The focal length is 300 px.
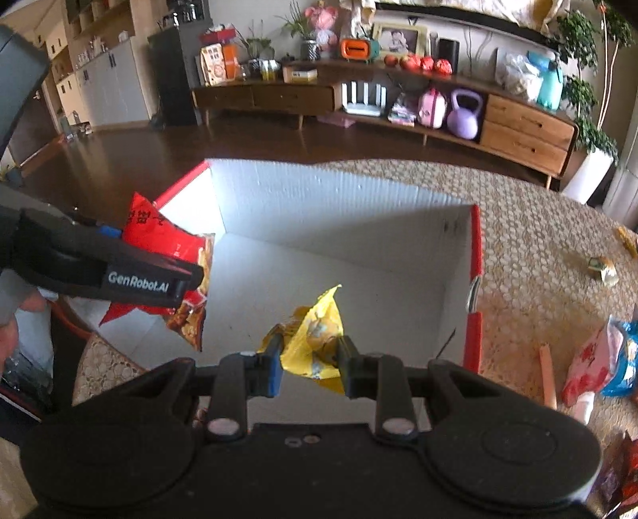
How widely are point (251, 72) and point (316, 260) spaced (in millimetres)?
2044

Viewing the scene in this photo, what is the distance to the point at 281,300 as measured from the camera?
0.982ft

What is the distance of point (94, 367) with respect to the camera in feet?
0.812

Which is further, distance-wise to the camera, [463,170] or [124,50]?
[124,50]

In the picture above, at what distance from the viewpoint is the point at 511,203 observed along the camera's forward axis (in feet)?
1.317

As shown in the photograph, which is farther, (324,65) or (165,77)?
(165,77)

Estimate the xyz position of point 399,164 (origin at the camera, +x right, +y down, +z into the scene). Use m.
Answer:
(0.151, -0.188, 0.481)

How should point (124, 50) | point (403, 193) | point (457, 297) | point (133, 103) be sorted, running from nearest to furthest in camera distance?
point (457, 297) < point (403, 193) < point (124, 50) < point (133, 103)

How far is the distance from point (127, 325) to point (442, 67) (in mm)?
1744

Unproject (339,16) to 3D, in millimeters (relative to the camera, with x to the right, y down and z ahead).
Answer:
(161, -1557, 1308)

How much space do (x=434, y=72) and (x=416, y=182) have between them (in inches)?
52.33

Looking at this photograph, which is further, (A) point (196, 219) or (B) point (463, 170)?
(B) point (463, 170)

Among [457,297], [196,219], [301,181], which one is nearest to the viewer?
[457,297]

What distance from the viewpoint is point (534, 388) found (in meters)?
0.208

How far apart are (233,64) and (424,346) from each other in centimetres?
231.3

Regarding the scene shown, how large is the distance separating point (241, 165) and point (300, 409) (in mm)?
240

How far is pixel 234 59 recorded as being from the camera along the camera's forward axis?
5.754 ft

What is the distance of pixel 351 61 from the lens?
4.634 ft

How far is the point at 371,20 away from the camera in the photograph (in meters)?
1.266

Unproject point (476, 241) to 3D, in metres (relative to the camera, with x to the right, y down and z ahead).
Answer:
(0.118, -0.022, 0.189)

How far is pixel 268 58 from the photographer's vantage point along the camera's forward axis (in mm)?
1740

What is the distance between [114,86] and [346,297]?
3.466 m

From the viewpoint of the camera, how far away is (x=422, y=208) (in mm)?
248
